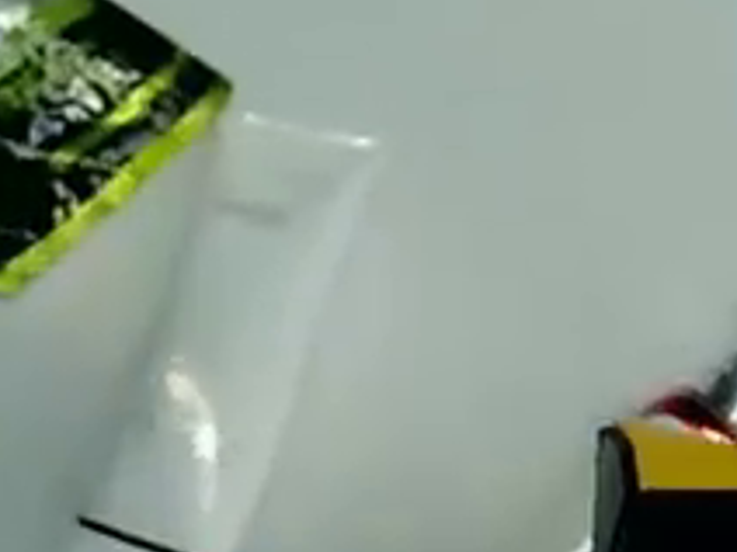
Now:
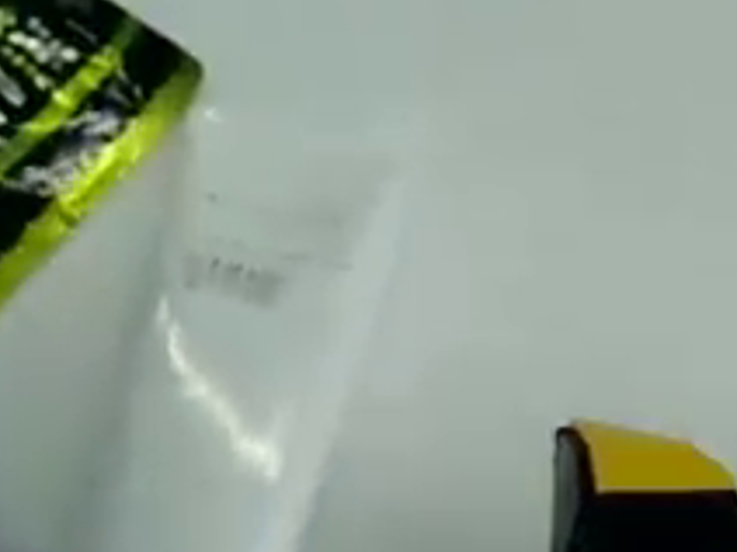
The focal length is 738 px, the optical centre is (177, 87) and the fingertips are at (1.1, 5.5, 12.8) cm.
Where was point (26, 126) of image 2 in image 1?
[102, 122]
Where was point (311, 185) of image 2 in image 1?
[313, 160]
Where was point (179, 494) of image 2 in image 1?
[204, 365]
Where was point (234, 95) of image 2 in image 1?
[254, 107]
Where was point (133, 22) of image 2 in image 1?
[183, 54]
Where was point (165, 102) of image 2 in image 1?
[204, 108]
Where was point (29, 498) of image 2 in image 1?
[86, 379]
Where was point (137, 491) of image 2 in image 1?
[173, 365]
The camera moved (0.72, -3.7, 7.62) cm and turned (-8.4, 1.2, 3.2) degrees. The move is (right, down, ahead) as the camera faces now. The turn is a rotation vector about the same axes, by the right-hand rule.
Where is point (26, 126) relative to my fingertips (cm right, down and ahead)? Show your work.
Match in image 1: (102, 122)
Lens distortion: small
Without the rotation = (102, 122) rotated by (8.4, -1.2, -3.2) degrees = (85, 18)
Shift in y = 18 − 126 = -108 px
Pixels from centre = 18 − 87 = -69 px
Depth = (focal length × move down − pixels from centre × move ahead) / shift = (738 × (-3.7) − (-69) × 7.62) / (-108) = (-2730.6 − (-525.78)) / (-108) = -2204.82 / (-108) = 20.4 cm
Right of the camera = (x − centre x) × depth / focal length = (26 − 177) × 20.4 / 738 = -4.2 cm
Down from the camera = (y − centre y) × depth / focal length = (126 − 87) × 20.4 / 738 = 1.1 cm
From the fingertips = (right, down, depth) − fingertips = (-4.2, 1.1, 20.4) − (1.1, 5.5, 12.8) = (-5.3, -4.4, 7.6) cm
Would the fingertips close on that exact spot? no
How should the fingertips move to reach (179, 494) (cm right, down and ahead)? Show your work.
Match in image 1: (204, 365)
Lens distortion: too large to triangulate
Depth ≈ 14.1 cm
Right of the camera ≈ 0.0 cm
Down from the camera ≈ 8.7 cm
From the fingertips = (right, down, depth) − fingertips = (0.0, 8.7, 14.1) − (1.1, 5.5, 12.8) = (-1.1, 3.2, 1.3) cm
Would the fingertips close on that exact spot? no
